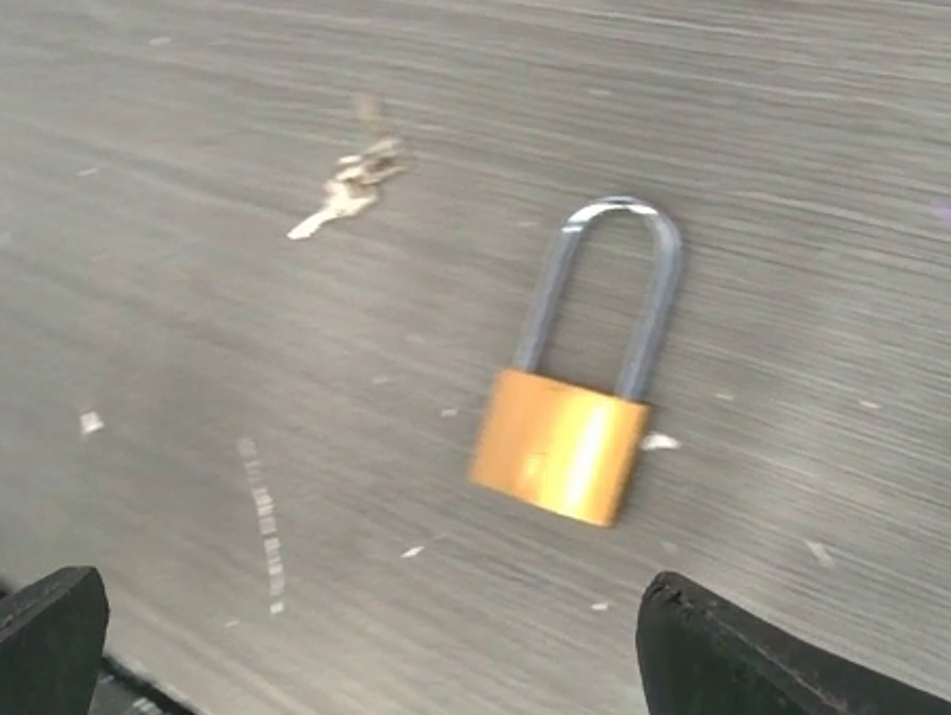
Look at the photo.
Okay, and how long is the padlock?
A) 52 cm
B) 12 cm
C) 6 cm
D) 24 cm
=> B
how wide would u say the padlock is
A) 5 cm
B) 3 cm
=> A
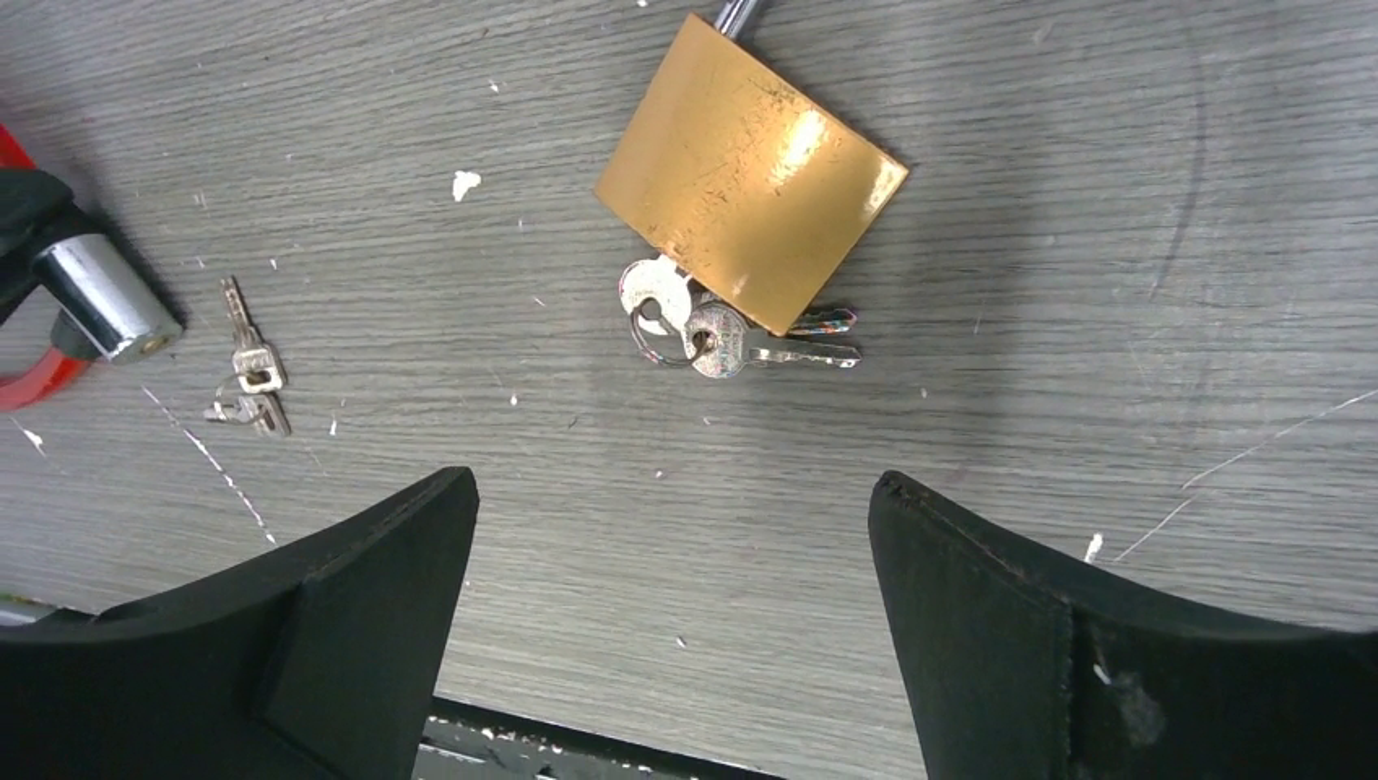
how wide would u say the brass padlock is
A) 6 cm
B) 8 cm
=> A
